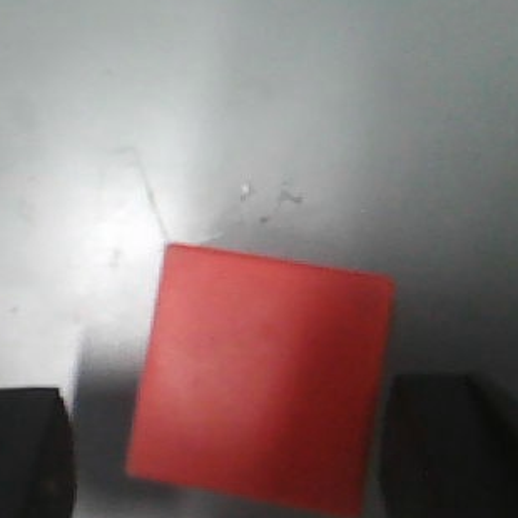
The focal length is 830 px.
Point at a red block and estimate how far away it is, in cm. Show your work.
Position in the image: (256, 406)
Edge pixels: (242, 495), (280, 259)
Apparent size = √((280 - 242)² + (495 - 259)²) = 239 px
True size ≈ 3.4 cm
Distance = focal length · true size / apparent size = 830 · 3.4 / 239 = 11.8 cm
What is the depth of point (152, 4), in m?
0.166
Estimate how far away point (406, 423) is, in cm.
10.4
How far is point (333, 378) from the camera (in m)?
0.120
